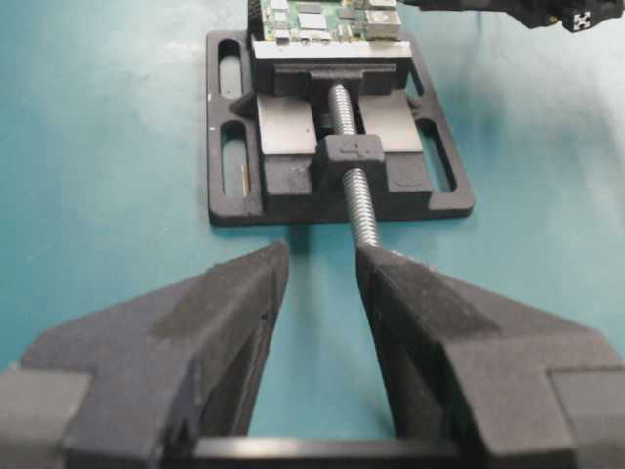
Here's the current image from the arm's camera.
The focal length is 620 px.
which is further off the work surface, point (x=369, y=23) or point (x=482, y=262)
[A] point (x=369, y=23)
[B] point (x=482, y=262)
A
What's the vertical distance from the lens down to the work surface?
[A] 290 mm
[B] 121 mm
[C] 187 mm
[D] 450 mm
A
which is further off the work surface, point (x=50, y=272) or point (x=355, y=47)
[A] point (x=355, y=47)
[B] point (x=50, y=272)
A
